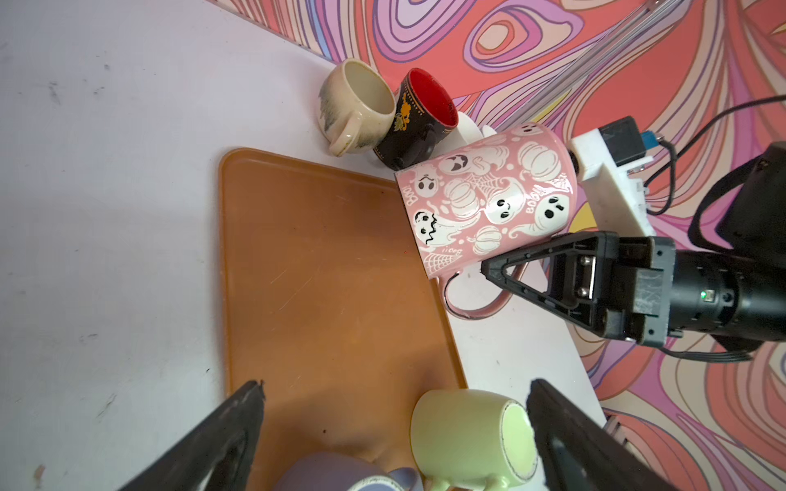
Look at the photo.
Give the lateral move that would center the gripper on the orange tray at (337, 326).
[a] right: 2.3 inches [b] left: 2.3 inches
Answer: [b] left: 2.3 inches
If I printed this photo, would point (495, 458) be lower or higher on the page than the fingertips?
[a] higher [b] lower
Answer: [b] lower
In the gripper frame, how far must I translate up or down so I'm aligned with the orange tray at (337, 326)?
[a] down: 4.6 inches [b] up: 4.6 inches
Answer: [a] down: 4.6 inches
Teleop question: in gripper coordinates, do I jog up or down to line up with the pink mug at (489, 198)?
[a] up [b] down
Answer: [a] up
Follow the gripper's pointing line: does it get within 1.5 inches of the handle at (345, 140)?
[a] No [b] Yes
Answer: [a] No
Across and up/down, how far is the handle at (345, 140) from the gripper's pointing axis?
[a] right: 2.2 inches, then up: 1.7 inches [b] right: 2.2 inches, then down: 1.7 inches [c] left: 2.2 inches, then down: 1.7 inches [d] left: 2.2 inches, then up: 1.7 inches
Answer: [d] left: 2.2 inches, then up: 1.7 inches
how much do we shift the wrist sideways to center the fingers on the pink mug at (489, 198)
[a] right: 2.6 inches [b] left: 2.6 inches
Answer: [a] right: 2.6 inches
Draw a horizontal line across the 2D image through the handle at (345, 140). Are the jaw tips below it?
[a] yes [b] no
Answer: [a] yes
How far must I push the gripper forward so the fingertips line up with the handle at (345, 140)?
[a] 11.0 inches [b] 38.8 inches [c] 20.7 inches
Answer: [a] 11.0 inches
